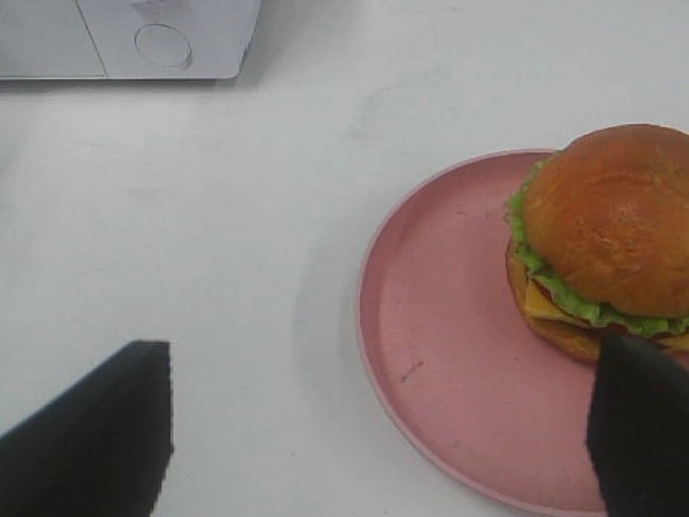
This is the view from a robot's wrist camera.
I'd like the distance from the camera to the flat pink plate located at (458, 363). 38.6 cm
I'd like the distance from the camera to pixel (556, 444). 35.8 cm
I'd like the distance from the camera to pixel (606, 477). 11.6 cm
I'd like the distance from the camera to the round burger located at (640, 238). 31.6 cm
